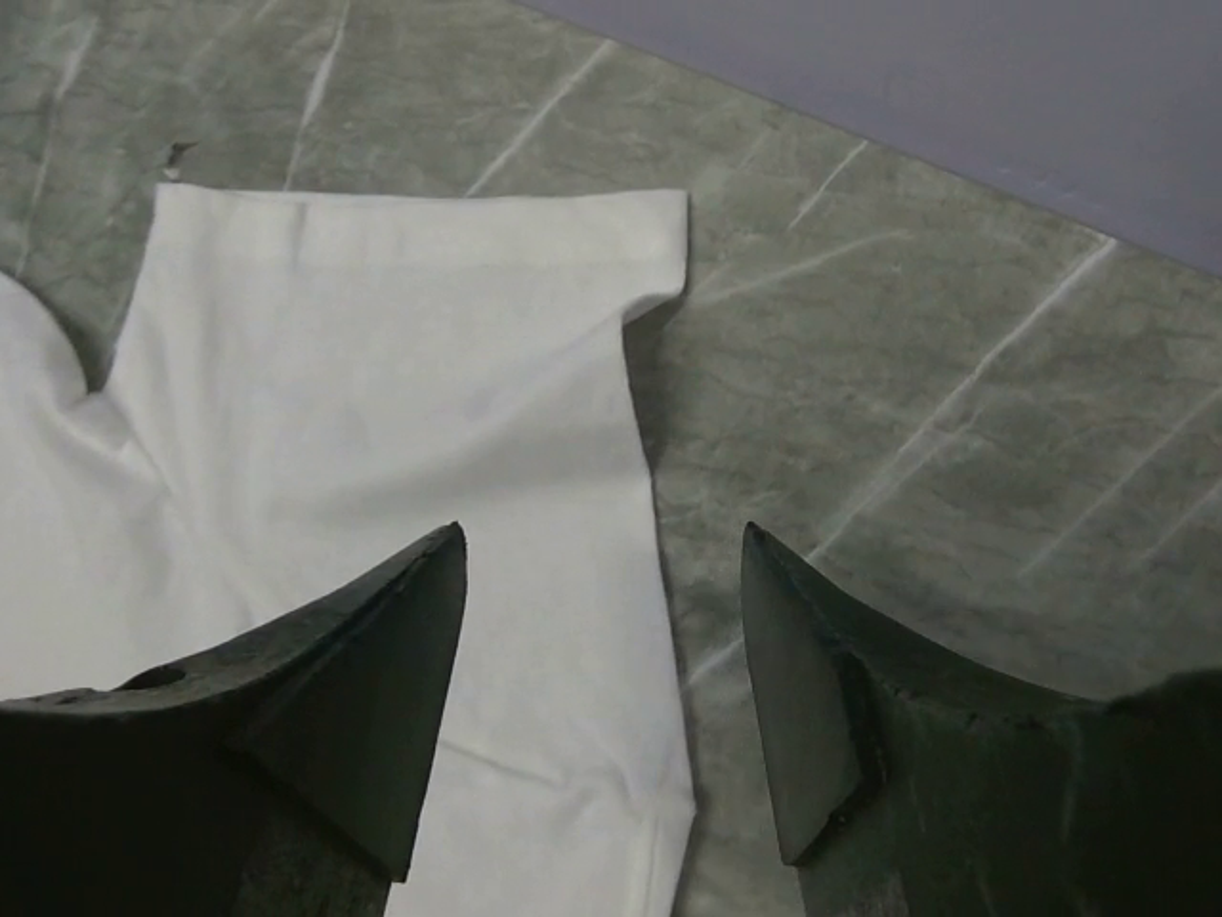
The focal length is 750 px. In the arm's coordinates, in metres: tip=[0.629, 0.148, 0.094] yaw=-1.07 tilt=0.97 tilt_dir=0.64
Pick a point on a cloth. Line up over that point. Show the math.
Cloth: pixel (350, 373)
Where the gripper would land: (655, 537)
Gap right in the picture: about -0.094 m
Gap up in the picture: about 0.050 m
Picture right, in the arm's axes = (cos(yaw), sin(yaw)) = (cos(-1.07), sin(-1.07)) = (0.480, -0.877)
Picture up, in the arm's axes = (-sin(yaw), cos(yaw)) = (0.877, 0.480)
Move = gap right * picture right + gap up * picture up = -0.094 * (0.480, -0.877) + 0.050 * (0.877, 0.480) = (-0.001, 0.106) m
New position = tip + move = (0.629, 0.148) + (-0.001, 0.106) = (0.628, 0.254) m
Distance to move = sqrt((-0.001)^2 + 0.106^2) = 0.106 m
Lined up before the move (within 0.02 m)? 0.106 >= 0.02, so no
